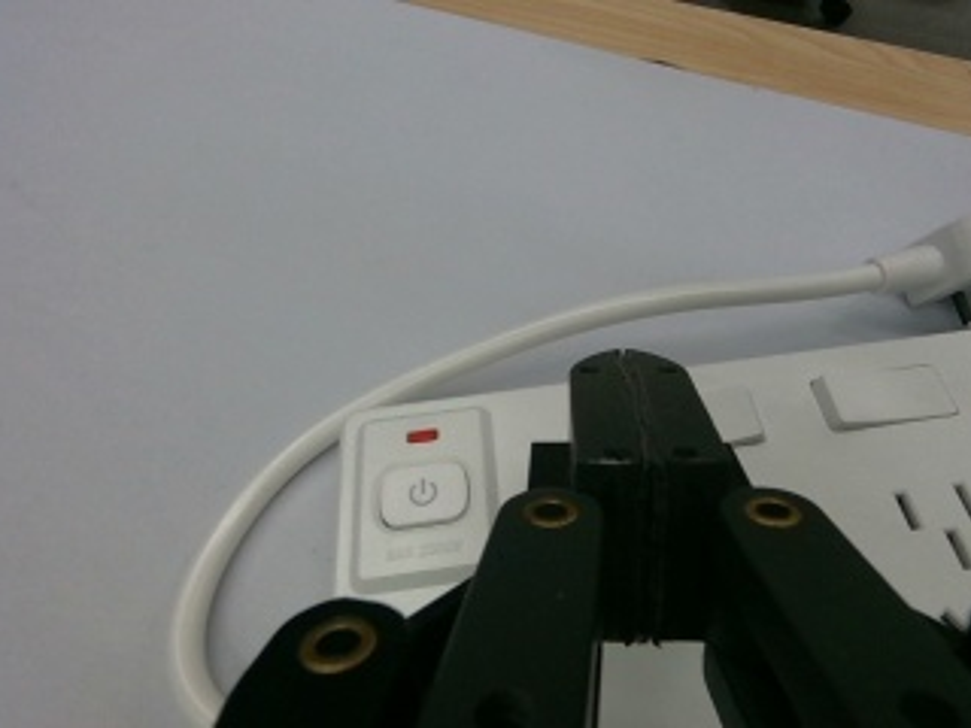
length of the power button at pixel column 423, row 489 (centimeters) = 2
